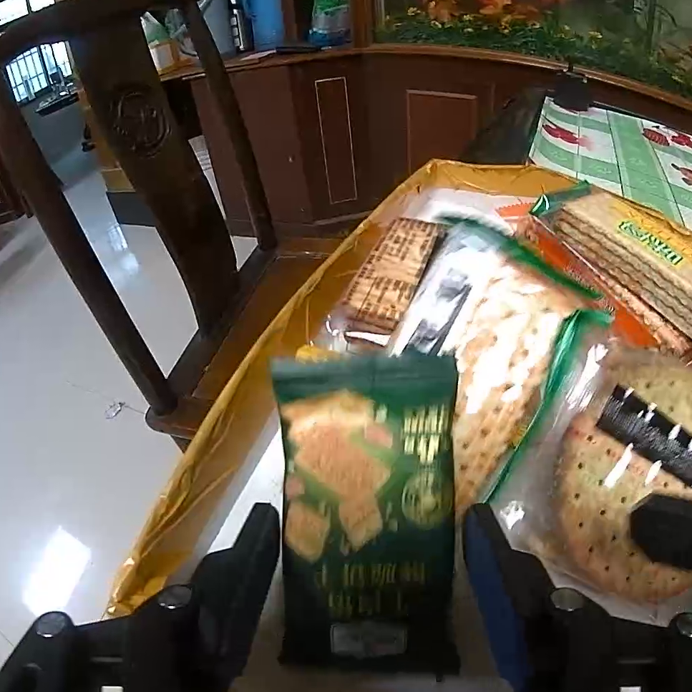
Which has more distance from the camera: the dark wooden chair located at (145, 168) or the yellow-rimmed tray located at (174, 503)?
The dark wooden chair.

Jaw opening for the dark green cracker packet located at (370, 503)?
4.6 cm.

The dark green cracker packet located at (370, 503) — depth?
11.3 cm.

